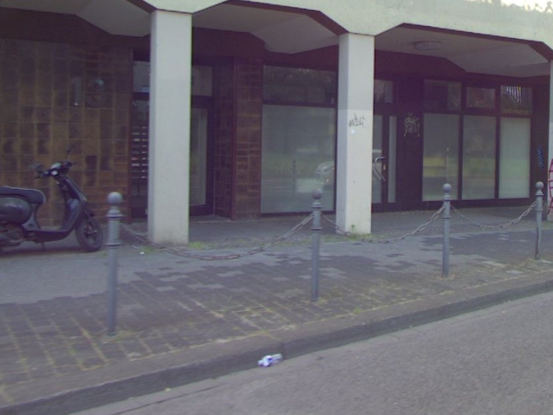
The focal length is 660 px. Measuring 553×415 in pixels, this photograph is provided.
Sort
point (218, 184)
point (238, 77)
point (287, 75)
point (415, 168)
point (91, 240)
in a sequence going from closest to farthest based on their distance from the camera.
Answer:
point (91, 240), point (238, 77), point (218, 184), point (415, 168), point (287, 75)

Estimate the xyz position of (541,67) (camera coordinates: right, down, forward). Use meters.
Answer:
(6.02, -3.04, 14.81)

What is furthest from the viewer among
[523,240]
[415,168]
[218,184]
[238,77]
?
[415,168]

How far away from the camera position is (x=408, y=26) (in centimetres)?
1150

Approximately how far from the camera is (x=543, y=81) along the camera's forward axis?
53.4ft

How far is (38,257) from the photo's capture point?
8074mm

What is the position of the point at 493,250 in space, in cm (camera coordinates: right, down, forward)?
(307, 57, 943)

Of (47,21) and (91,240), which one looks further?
(47,21)

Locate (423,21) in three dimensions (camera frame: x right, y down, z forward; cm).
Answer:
(249, -302, 1099)

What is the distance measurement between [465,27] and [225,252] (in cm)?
607

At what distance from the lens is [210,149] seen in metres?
12.8

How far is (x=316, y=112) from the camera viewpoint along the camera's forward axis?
1335 centimetres

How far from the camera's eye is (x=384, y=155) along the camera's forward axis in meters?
14.2

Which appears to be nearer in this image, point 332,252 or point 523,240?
point 332,252

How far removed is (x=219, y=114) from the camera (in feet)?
41.7

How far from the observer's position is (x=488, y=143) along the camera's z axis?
1571cm

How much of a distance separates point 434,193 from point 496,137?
7.29ft

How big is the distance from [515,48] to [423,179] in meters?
3.31

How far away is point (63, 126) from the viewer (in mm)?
10688

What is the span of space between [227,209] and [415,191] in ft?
14.8

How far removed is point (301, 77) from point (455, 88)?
190 inches

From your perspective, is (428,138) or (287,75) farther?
(287,75)

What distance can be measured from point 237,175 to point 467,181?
6.13m
